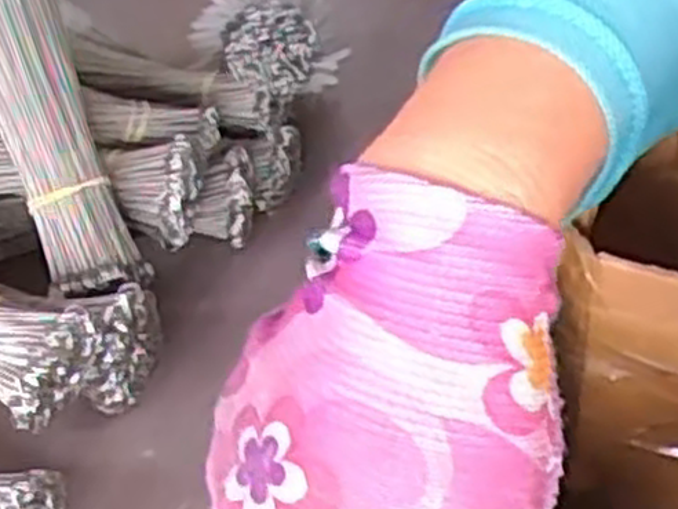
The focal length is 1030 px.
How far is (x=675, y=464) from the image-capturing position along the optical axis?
0.55m

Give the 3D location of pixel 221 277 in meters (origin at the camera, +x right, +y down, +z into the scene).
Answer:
(-0.061, 0.012, 0.527)

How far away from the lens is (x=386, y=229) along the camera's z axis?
22.2cm

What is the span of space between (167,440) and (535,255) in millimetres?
241

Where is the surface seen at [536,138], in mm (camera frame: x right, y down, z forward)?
(42, -24, 225)

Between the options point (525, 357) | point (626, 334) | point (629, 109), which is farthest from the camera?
point (626, 334)

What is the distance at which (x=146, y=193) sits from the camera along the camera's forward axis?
0.49 metres

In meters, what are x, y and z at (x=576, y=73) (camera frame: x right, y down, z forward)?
(0.051, -0.039, 0.234)

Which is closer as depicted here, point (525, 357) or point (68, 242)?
point (525, 357)

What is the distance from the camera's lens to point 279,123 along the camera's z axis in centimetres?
58.1

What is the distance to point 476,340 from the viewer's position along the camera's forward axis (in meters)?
0.21

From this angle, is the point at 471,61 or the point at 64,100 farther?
the point at 64,100

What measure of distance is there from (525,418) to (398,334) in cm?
3.2

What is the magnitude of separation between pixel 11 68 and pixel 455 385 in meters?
0.32

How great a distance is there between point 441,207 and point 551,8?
6.0cm

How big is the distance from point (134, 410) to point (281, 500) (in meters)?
0.23

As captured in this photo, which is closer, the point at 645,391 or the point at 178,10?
the point at 645,391

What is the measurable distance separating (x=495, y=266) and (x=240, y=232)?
347 millimetres

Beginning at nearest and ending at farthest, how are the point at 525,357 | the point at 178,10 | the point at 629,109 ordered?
the point at 525,357 < the point at 629,109 < the point at 178,10

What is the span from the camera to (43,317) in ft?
1.29

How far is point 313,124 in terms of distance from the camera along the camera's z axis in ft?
2.29

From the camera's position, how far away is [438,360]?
0.21 m

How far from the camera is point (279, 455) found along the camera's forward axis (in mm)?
225
